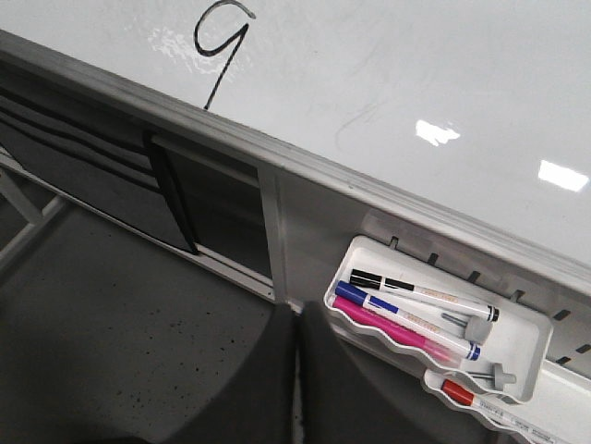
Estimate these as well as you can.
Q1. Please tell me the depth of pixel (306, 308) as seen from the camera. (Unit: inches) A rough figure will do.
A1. about 4 in

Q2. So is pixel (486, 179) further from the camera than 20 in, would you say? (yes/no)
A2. no

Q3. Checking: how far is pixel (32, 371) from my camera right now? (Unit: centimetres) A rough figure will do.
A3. about 105 cm

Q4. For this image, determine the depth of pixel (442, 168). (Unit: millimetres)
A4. about 305 mm

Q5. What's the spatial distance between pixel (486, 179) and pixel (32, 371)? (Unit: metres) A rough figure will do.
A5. about 1.13 m

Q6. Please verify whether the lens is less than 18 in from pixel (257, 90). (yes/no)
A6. yes

